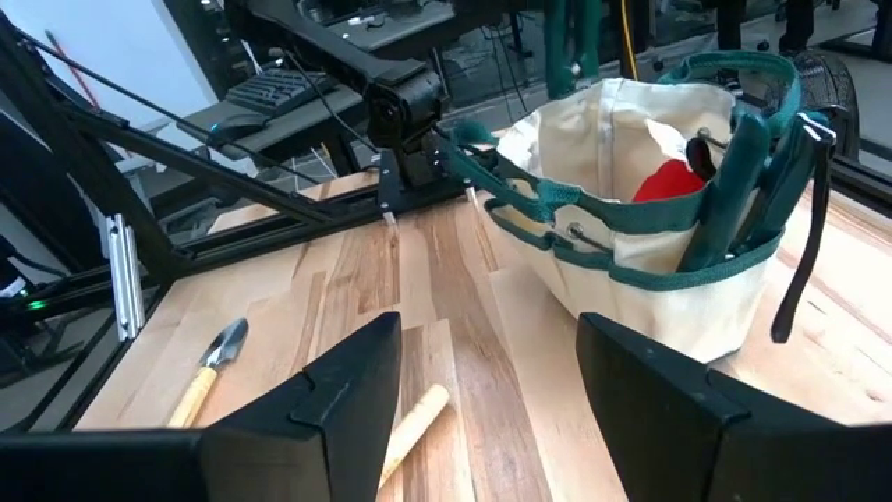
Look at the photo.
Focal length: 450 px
Euclidean distance to the bag near (602, 243) from fingertips:
159 millimeters.
